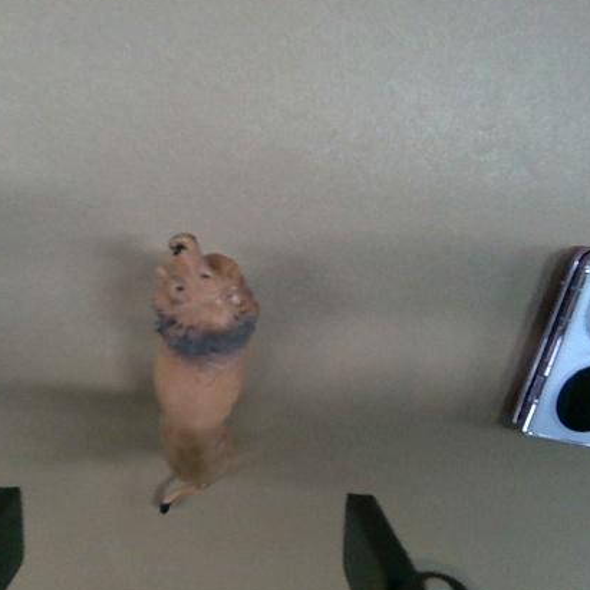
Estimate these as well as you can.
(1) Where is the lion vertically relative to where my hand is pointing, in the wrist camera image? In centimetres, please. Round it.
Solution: 4 cm up
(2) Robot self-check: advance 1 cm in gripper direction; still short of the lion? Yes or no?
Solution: Yes
